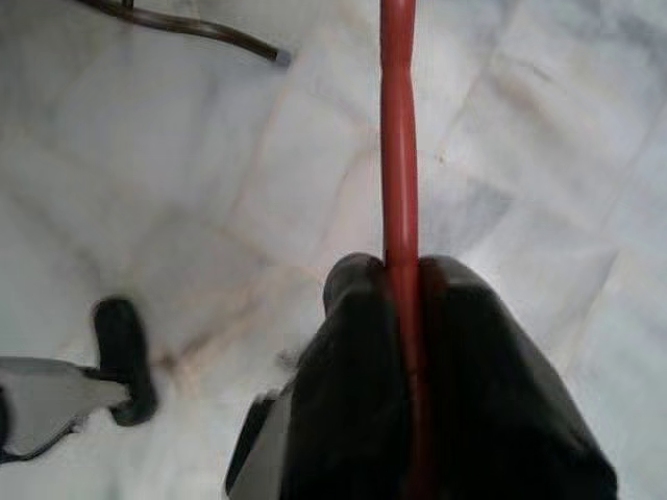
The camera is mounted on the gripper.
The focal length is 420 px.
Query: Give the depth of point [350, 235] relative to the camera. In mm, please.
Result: 660 millimeters
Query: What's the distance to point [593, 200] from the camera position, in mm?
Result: 660 millimeters
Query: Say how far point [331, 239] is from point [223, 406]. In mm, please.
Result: 305 millimeters
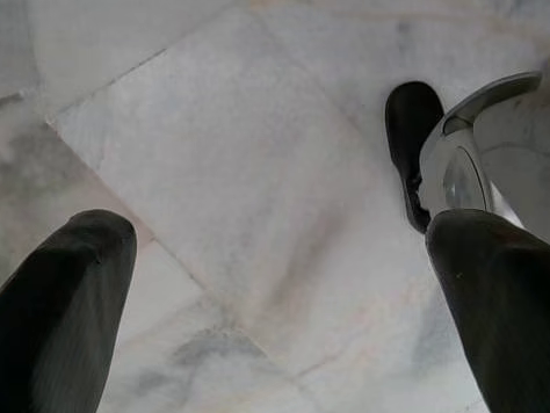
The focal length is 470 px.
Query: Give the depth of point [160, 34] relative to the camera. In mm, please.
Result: 618 millimeters
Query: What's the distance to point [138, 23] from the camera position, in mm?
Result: 618 millimeters
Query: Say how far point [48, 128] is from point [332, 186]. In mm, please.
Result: 420 millimeters
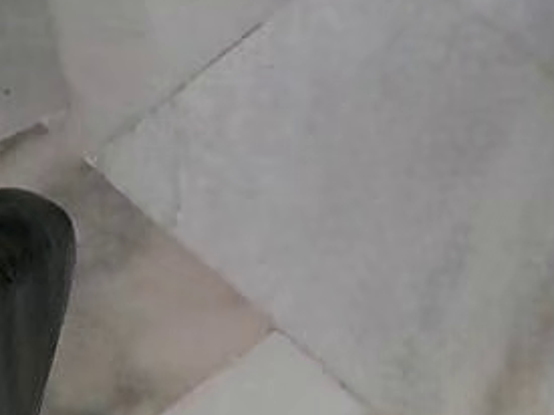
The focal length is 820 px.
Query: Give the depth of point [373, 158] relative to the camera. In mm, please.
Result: 683 millimeters
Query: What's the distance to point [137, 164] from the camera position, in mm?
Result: 750 millimeters
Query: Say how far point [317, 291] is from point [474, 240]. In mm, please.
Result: 145 millimeters
